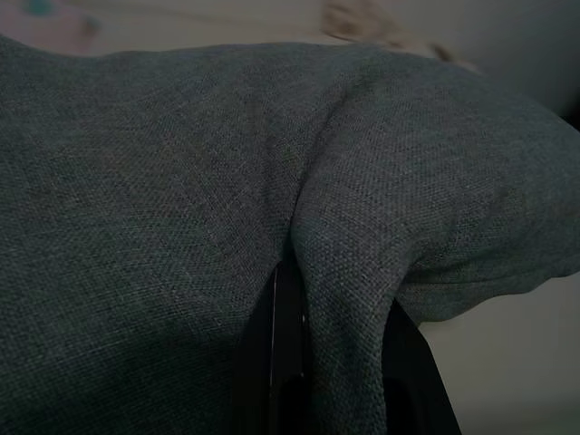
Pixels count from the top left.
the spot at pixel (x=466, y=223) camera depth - 9.5 cm
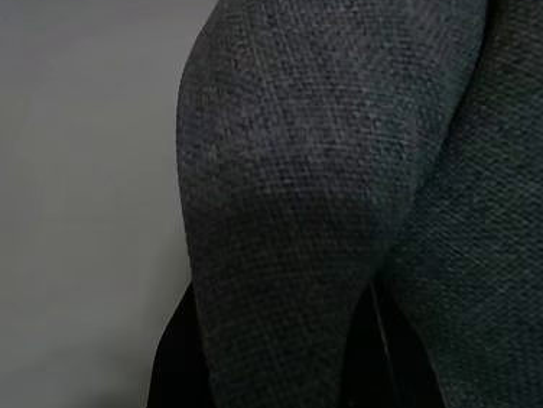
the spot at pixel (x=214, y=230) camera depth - 7.2 cm
